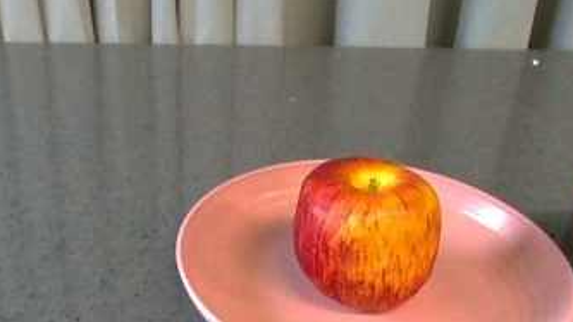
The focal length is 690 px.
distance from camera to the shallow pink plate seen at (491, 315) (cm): 34
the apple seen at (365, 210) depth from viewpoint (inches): 12
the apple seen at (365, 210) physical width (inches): 3
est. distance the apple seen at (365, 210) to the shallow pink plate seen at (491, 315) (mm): 91
